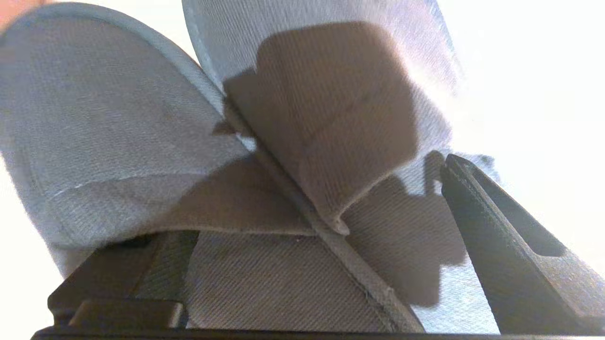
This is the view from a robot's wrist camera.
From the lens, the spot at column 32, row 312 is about 174 mm away.
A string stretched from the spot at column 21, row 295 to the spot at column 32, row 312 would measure 12 mm.
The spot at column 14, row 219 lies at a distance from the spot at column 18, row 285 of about 39 mm.
